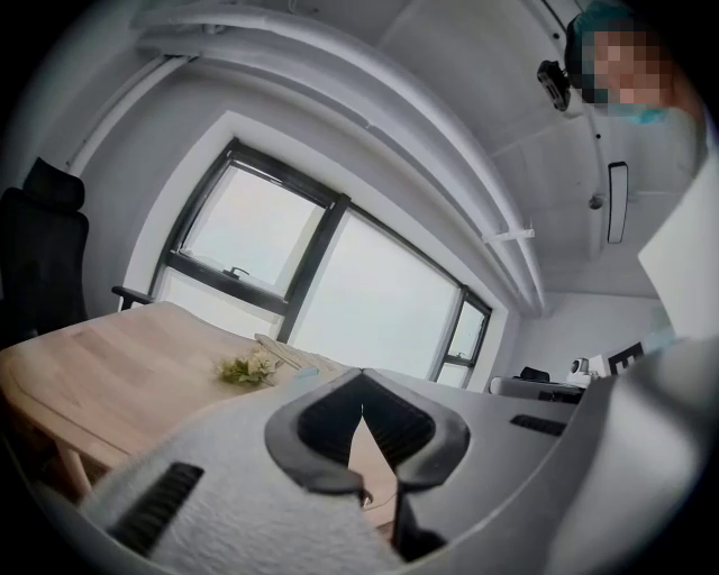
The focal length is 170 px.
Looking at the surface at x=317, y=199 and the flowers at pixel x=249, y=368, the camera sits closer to the flowers at pixel x=249, y=368.
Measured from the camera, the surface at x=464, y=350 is 2079 millimetres away.
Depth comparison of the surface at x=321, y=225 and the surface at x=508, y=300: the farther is the surface at x=508, y=300.
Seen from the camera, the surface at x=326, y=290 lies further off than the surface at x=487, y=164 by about 506 millimetres.
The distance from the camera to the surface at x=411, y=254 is 1554 millimetres.
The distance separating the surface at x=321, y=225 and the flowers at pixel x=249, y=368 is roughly 959 millimetres.
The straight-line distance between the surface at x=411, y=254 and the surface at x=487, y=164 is 959 millimetres.
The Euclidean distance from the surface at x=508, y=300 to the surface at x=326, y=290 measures 2551 millimetres.
